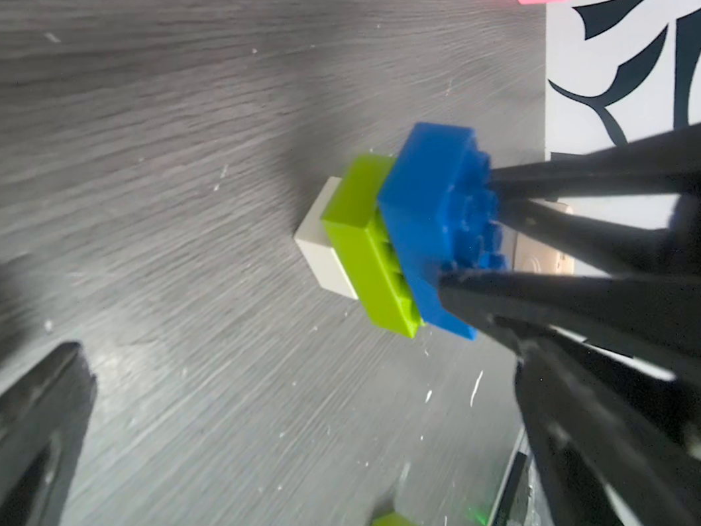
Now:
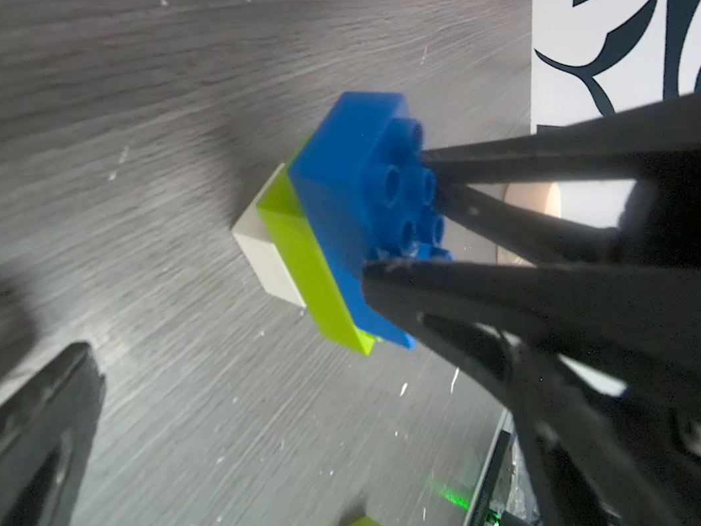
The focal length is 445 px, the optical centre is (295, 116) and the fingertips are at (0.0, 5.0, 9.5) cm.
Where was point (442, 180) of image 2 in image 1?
[502, 196]
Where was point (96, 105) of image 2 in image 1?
[208, 131]
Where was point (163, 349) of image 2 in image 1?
[244, 333]
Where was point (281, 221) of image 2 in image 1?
[342, 230]
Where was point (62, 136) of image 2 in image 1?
[186, 155]
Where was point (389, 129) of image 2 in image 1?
[466, 158]
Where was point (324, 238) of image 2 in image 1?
[402, 250]
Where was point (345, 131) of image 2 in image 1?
[426, 158]
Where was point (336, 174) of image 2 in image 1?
[422, 196]
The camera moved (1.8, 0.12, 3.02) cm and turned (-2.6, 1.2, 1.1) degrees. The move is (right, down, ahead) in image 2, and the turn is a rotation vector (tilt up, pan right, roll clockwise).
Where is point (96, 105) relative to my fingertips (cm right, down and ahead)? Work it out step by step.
In image 1: (208, 131)
Lens distortion: small
Without the rotation = (208, 131) rotated by (2.6, -1.2, -1.1) degrees = (198, 113)
Shift in x = 198 - 96 = 102 px
Pixels from centre = 198 - 295 = -97 px
Depth = (focal length × move right - pixels from centre × move ahead) / shift = (445 × 1.8 - (-97) × 3.02) / 102 = (801 - (-292.94)) / 102 = 1093.94 / 102 = 10.7 cm
Right of the camera = (x - centre x) × depth / focal length = (96 - 295) × 10.7 / 445 = -4.8 cm
Down from the camera = (y - centre y) × depth / focal length = (105 - 116) × 10.7 / 445 = -0.3 cm
From the fingertips = (right, down, depth) - fingertips = (-4.8, -0.3, 10.7) - (0.0, 5.0, 9.5) = (-4.8, -5.3, 1.2) cm
Would the fingertips close on that exact spot? no
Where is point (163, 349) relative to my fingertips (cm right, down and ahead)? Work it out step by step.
In image 1: (244, 333)
Lens distortion: small
Without the rotation = (244, 333) rotated by (2.6, -1.2, -1.1) degrees = (240, 310)
Shift in x = 240 - 163 = 77 px
Pixels from centre = 240 - 295 = -55 px
Depth = (focal length × move right - pixels from centre × move ahead) / shift = (445 × 1.8 - (-55) × 3.02) / 77 = (801 - (-166.1)) / 77 = 967.1 / 77 = 12.6 cm
Right of the camera ≈ -3.7 cm
Down from the camera ≈ 6.2 cm
From the fingertips = (right, down, depth) - fingertips = (-3.7, 6.2, 12.6) - (0.0, 5.0, 9.5) = (-3.7, 1.2, 3.1) cm
Would the fingertips close on that exact spot? no
